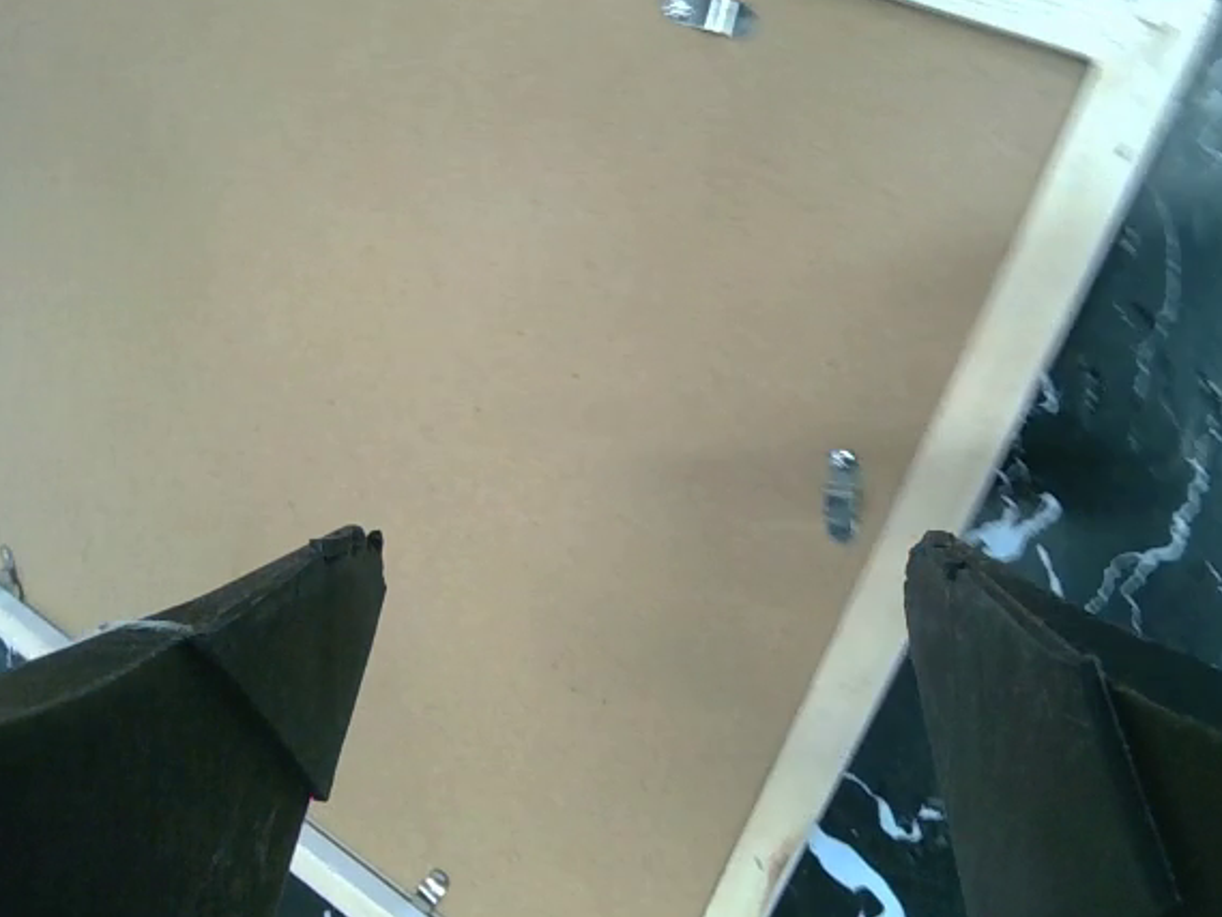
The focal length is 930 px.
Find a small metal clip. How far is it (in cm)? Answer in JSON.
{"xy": [845, 464], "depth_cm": 21.5}
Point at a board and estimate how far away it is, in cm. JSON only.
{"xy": [426, 250], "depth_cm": 25.2}
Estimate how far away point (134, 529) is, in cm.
33.7
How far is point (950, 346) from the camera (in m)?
0.20
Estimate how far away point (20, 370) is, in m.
0.35
